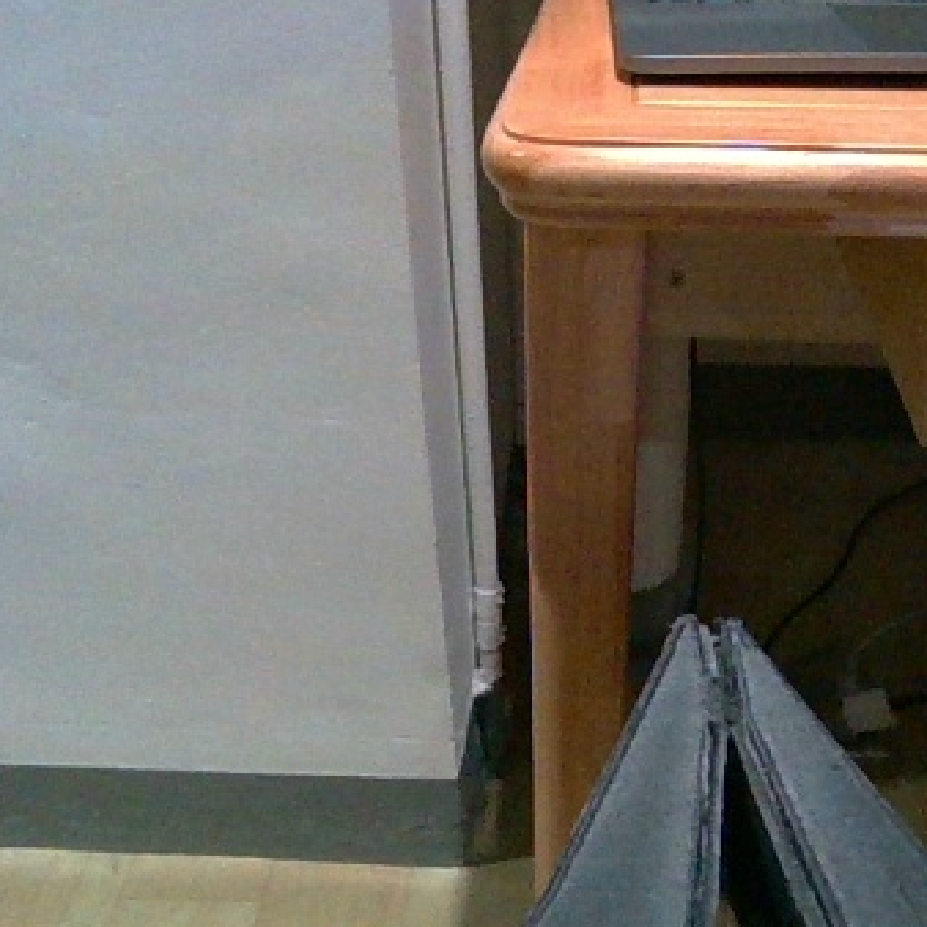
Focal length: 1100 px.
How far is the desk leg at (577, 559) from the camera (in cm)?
41.0
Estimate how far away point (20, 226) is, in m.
0.645
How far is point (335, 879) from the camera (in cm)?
94.6
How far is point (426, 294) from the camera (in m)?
0.692
